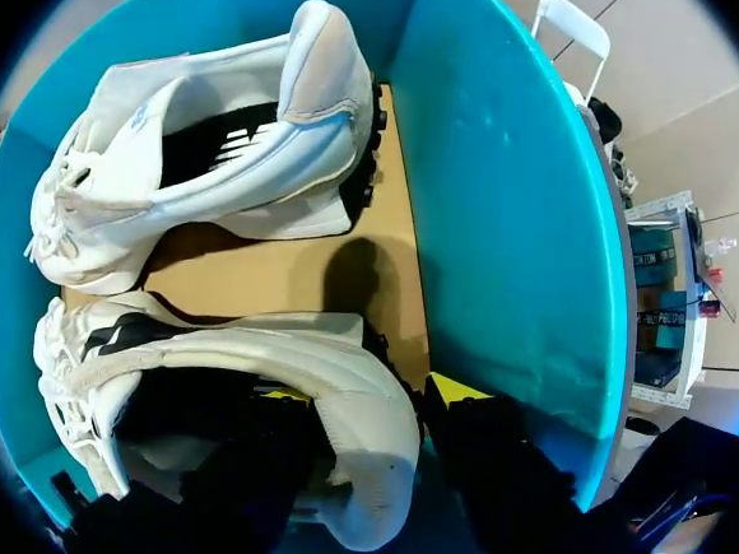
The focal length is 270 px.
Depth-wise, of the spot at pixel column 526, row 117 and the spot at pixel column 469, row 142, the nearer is the spot at pixel column 526, row 117.
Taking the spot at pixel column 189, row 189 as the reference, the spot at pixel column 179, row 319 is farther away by 2.7 in.
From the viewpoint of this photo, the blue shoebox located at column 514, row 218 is 3.1 in away.
